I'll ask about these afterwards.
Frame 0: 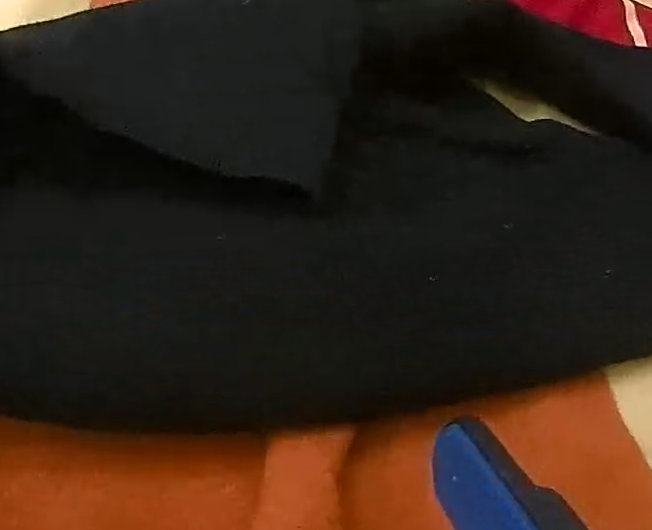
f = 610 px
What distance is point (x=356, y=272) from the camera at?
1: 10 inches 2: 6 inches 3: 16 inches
2: 6 inches
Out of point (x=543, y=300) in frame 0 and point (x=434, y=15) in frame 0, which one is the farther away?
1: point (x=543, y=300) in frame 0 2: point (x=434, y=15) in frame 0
2: point (x=434, y=15) in frame 0
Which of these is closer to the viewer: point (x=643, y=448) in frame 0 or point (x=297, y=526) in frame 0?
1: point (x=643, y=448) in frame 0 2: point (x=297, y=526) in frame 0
2: point (x=297, y=526) in frame 0
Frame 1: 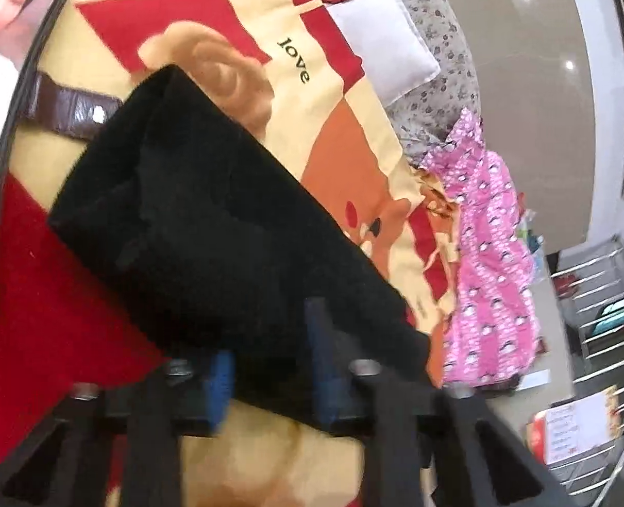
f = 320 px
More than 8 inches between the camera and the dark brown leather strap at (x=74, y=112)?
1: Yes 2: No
2: No
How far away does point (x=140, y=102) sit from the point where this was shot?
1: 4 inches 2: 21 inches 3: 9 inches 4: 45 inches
1: 4 inches
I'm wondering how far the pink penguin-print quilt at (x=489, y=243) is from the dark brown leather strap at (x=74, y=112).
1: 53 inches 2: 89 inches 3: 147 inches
1: 53 inches
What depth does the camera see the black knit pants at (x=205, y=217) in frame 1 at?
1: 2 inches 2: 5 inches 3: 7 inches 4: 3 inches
2: 5 inches
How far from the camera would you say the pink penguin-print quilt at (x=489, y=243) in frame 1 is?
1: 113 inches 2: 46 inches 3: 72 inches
2: 46 inches
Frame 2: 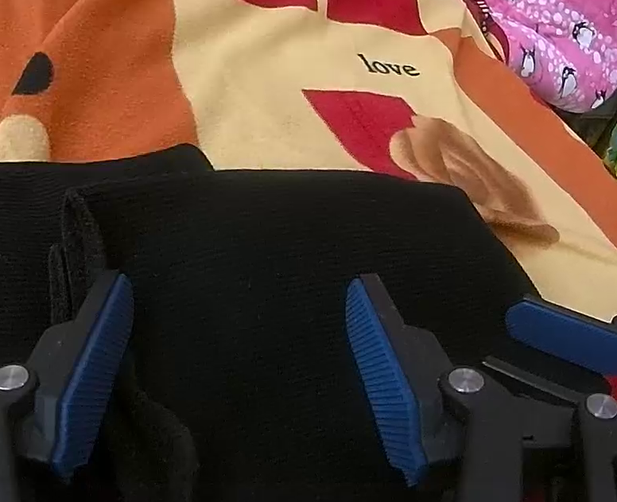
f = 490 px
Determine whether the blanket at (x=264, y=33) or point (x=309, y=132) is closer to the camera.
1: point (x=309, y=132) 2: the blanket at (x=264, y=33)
1: point (x=309, y=132)
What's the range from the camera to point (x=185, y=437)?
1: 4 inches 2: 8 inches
1: 4 inches
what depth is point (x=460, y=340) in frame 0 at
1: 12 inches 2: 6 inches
2: 6 inches
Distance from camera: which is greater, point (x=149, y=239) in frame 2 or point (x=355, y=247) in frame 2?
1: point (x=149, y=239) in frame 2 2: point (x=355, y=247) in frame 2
2: point (x=355, y=247) in frame 2
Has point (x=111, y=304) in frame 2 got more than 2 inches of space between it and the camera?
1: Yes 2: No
1: Yes
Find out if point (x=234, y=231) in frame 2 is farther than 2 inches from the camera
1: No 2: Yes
2: Yes
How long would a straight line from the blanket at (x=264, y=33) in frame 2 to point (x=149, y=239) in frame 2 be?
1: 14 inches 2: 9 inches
2: 9 inches
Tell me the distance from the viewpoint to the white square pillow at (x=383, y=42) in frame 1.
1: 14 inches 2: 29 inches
2: 29 inches
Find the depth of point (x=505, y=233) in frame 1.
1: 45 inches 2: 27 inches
1: 45 inches
